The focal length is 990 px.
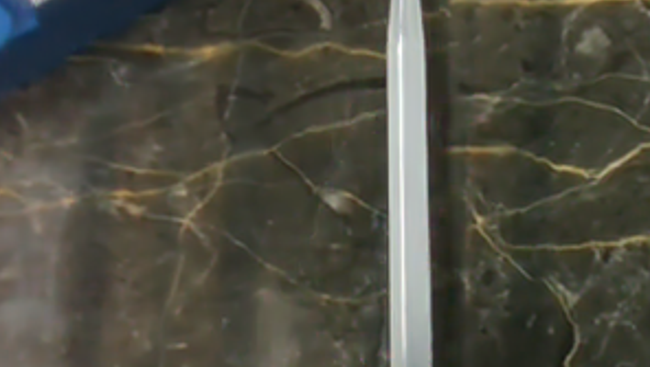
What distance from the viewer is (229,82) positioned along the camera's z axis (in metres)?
0.274

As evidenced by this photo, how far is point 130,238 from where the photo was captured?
279mm

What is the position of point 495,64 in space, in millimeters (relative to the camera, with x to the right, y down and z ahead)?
(46, -32, 267)

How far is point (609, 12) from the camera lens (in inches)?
10.36

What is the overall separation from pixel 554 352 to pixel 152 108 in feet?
0.422

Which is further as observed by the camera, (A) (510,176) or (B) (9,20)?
(A) (510,176)

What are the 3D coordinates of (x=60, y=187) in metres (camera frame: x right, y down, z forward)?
(-0.071, 0.001, 0.280)

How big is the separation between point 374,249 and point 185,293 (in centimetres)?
5.3

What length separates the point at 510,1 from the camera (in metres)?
0.265

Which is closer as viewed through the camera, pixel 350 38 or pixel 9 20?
pixel 9 20

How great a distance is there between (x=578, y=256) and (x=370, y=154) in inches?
2.51

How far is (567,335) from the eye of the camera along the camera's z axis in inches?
10.65

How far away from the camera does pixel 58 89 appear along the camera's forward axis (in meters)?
0.278

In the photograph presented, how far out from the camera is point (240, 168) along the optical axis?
0.275m

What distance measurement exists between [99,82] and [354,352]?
10.1 cm

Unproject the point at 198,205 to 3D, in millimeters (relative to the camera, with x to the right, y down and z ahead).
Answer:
(-34, 6, 277)

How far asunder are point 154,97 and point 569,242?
0.394 feet

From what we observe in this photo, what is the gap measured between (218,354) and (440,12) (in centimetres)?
11.2

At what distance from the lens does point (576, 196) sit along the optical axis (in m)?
0.268

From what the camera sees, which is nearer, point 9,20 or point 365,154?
point 9,20

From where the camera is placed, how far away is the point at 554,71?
26.6cm
